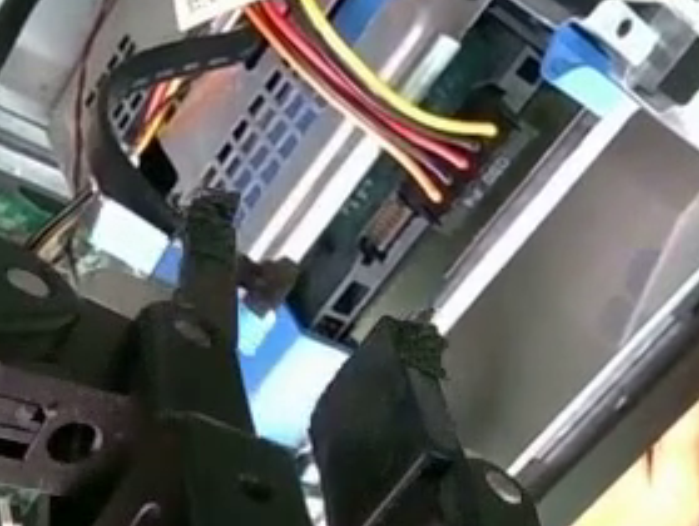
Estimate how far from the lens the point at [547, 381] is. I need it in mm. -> 261 millimeters
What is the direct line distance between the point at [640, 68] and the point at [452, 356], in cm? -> 11.4 centimeters
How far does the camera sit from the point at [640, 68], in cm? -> 20.1 centimeters
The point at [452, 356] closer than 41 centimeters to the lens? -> Yes
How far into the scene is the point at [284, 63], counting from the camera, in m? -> 0.224 meters
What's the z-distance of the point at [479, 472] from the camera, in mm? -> 122 millimeters
